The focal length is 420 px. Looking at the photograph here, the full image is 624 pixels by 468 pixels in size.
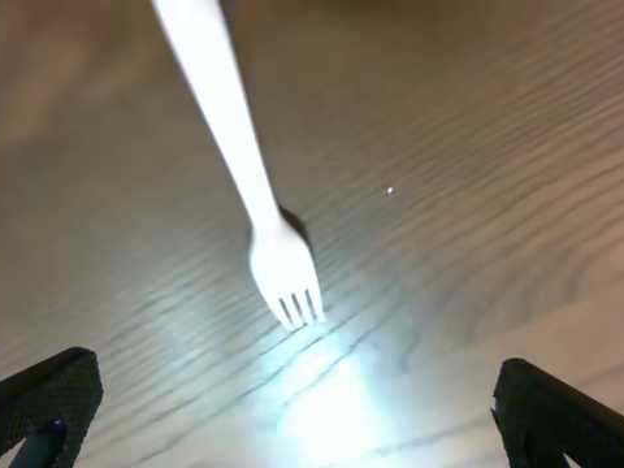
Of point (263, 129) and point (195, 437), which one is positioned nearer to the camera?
point (263, 129)

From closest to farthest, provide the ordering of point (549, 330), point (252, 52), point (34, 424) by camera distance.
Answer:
1. point (34, 424)
2. point (252, 52)
3. point (549, 330)

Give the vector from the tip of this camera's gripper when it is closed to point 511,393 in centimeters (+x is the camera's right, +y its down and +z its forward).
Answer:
(4.6, -0.1, -0.6)

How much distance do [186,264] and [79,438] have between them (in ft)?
0.35

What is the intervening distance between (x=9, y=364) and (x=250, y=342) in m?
0.12

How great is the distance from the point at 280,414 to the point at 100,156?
0.499ft

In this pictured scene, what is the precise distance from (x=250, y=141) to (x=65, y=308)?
11.7 centimetres

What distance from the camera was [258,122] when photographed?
0.567 ft

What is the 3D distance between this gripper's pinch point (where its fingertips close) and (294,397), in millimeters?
131

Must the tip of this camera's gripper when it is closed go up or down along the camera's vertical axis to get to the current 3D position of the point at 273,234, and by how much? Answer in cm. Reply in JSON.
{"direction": "up", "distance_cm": 3.4}

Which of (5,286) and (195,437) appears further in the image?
(195,437)

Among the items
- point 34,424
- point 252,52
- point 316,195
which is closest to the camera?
point 34,424

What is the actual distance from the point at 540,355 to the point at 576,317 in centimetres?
2.6

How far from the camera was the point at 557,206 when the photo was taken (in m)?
0.20

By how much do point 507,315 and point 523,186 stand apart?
0.06 m

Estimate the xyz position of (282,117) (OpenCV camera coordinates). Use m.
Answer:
(-0.012, -0.048, 0.173)

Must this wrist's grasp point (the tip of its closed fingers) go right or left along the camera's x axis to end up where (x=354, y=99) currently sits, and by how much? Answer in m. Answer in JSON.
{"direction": "right", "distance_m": 0.021}

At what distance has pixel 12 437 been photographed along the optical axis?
0.07m

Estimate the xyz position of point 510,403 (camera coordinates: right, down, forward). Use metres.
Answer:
(0.042, 0.036, 0.090)

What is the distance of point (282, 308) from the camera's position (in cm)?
19.9

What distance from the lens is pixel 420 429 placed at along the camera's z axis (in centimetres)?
22.8

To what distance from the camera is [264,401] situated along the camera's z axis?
0.21m

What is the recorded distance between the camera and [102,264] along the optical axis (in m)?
0.19

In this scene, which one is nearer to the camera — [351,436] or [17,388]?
[17,388]

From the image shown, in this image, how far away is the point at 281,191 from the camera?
0.18 meters

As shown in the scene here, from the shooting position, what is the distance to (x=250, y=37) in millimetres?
162

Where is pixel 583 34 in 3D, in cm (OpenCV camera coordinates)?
(10.9, -8.0, 17.2)
